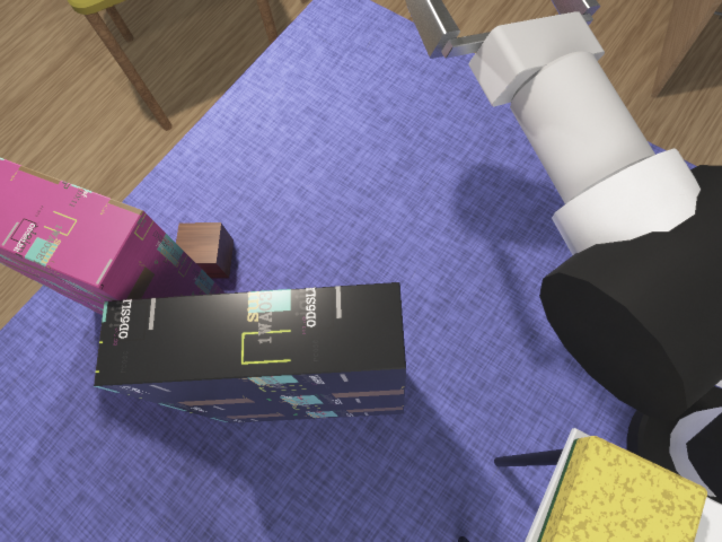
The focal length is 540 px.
Question: Depth check: is the box located at 260,352 in front of the cube located at 207,246 from the camera's point of view? True or false?
Answer: True.

Question: Let me know the depth of the surface at 417,332. No need to be exact.
Answer: It's 60 cm away.

Question: camera to the surface at 82,264 longer than camera to the surface at 480,250? True or false?
Answer: False.

Question: Going by depth from the camera, is the surface at 592,194 the nearer one relative to the surface at 359,412? True or false?
Answer: True.

Question: i need the depth for the surface at 394,408
No need to be exact.
Answer: Roughly 52 cm from the viewpoint.

Question: Estimate the camera's range to the surface at 97,516. No need to be exact.
Answer: Roughly 56 cm from the viewpoint.

